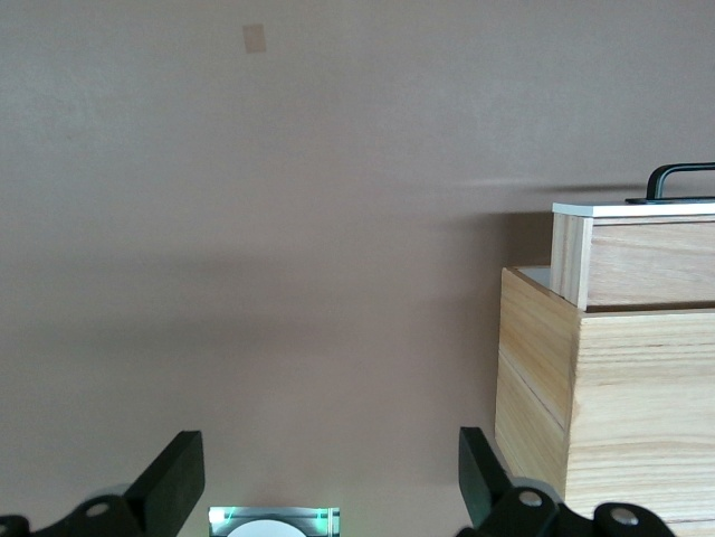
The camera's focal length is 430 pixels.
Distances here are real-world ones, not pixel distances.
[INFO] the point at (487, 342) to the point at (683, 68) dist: 41.0 cm
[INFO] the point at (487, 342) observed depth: 59.4 cm
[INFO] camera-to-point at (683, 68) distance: 51.7 cm
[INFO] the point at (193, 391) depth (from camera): 60.1 cm
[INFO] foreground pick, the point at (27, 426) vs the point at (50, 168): The point at (50, 168)
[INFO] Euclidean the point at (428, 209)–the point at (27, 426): 63.6 cm
